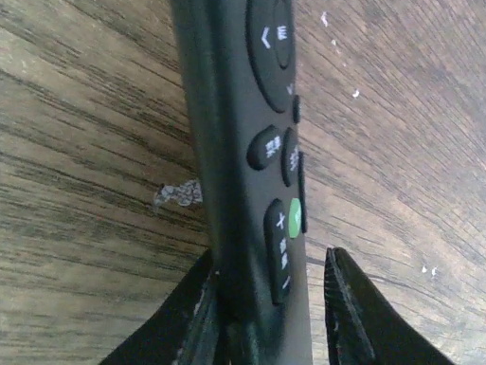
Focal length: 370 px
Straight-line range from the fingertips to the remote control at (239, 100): 5.4 cm.
